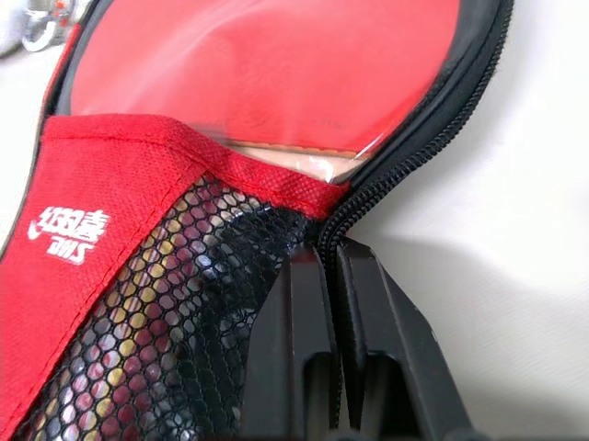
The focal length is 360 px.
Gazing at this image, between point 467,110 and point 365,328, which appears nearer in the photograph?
point 365,328

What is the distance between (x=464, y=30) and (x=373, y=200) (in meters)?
0.06

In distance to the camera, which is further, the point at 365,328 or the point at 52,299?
the point at 52,299

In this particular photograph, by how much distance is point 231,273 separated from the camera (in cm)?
9.5

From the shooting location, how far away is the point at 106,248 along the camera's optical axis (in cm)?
9.7

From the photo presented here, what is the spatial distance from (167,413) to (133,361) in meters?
0.01

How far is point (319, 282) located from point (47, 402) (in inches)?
2.80

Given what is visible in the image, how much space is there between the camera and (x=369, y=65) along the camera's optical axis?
10.4cm

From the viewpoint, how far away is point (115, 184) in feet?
0.34

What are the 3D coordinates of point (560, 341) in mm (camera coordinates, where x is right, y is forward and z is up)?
(68, 90, -30)

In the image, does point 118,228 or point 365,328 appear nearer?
point 365,328

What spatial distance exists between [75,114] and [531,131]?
157 millimetres

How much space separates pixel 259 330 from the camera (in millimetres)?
65

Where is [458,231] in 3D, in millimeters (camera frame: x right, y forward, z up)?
(49, 105, -3)

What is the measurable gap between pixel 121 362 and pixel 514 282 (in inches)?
4.00

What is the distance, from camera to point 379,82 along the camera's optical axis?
10.2 cm

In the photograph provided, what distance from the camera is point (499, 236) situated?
10.2 cm

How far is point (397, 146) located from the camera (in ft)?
0.31

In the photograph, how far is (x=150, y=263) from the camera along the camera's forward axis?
0.09m

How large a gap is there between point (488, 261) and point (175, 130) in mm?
95

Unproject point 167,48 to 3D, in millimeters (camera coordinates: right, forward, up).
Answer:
(-46, 137, 65)
